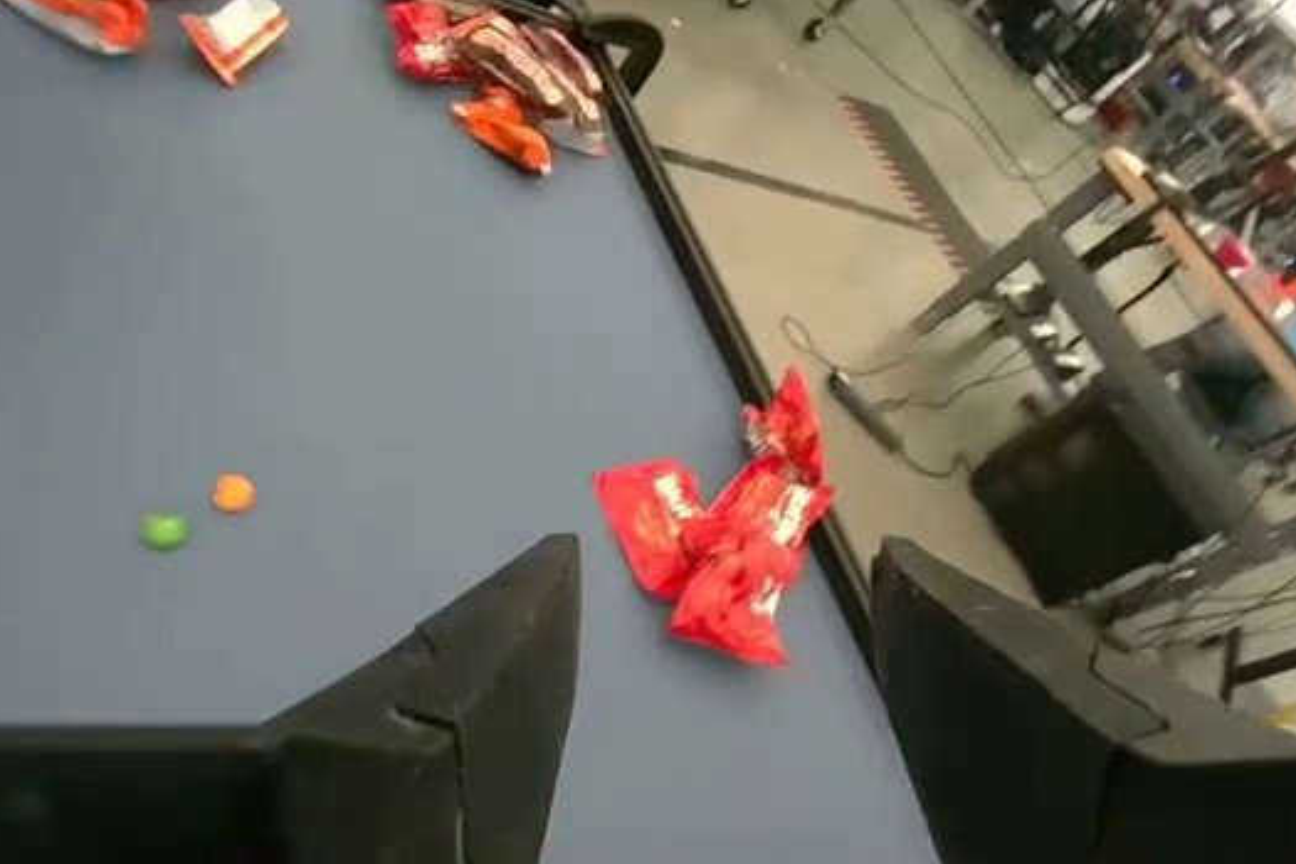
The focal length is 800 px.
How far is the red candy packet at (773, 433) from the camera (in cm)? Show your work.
Physical size ≈ 4.8 cm
Edge pixels: (749, 442), (817, 419)
Apparent size = √((817 - 749)² + (442 - 419)²) = 72 px
Depth = focal length · physical size / apparent size = 800 · 4.8 / 72 = 53.3 cm
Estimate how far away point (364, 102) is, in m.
0.521
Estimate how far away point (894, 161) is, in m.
3.724
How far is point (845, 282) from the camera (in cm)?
274.4
